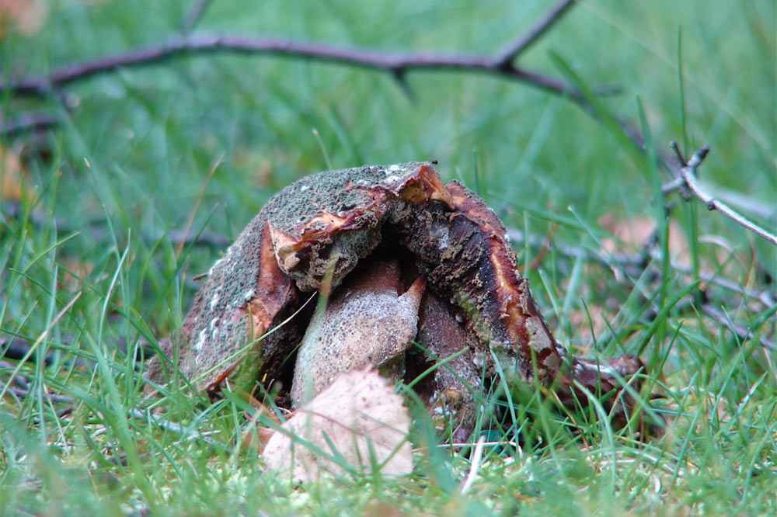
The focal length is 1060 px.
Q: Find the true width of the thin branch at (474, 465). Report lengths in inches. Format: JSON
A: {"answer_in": 0.1}
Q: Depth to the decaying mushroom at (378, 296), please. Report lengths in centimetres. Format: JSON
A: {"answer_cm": 28.8}
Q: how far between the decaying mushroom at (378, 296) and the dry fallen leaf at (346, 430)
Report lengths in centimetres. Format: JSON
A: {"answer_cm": 4.1}
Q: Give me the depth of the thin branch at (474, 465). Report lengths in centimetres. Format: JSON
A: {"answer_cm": 26.1}
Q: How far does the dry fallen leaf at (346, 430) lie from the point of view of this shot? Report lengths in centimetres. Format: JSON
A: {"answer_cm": 26.4}
